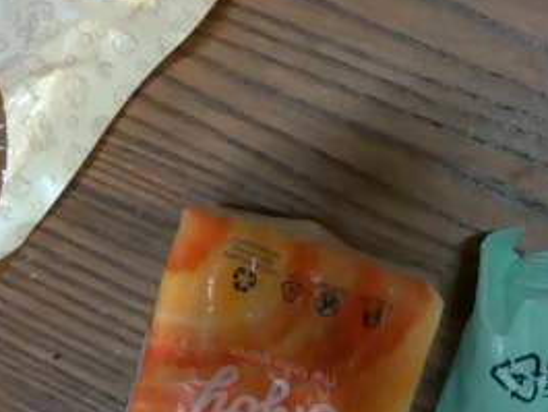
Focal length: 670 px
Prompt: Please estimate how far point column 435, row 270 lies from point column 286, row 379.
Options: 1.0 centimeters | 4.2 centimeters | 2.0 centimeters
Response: 4.2 centimeters

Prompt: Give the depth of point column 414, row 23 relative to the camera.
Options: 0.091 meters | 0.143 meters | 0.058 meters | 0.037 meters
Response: 0.143 meters

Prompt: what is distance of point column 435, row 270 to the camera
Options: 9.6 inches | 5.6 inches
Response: 5.6 inches

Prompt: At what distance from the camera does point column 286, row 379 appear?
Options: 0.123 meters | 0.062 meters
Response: 0.123 meters

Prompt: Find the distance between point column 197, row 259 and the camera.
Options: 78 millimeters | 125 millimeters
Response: 125 millimeters

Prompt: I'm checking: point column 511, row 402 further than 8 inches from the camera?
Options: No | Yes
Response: No

